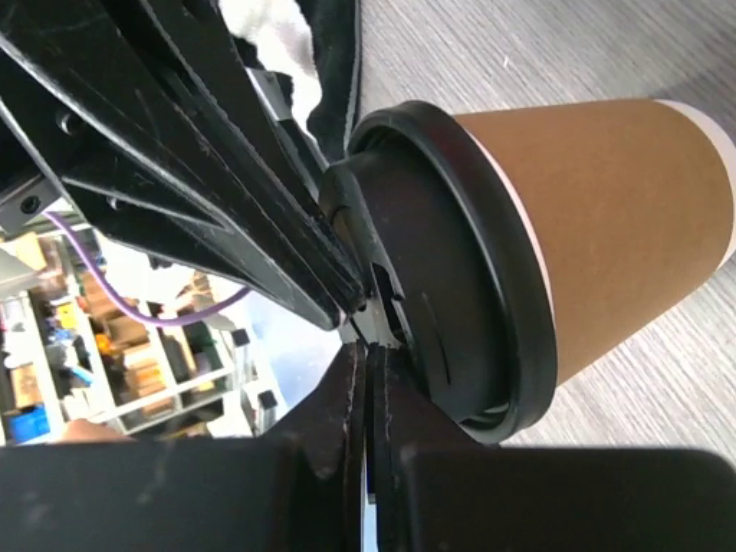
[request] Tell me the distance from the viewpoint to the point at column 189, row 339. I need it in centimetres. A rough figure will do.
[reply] 391 cm
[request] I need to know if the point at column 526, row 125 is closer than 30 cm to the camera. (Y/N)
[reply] Y
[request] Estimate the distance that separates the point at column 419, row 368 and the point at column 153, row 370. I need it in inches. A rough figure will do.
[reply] 156 in
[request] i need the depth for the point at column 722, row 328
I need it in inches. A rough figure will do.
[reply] 7 in
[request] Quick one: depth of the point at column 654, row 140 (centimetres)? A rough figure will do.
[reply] 14 cm
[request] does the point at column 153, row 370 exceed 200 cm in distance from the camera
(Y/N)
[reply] Y
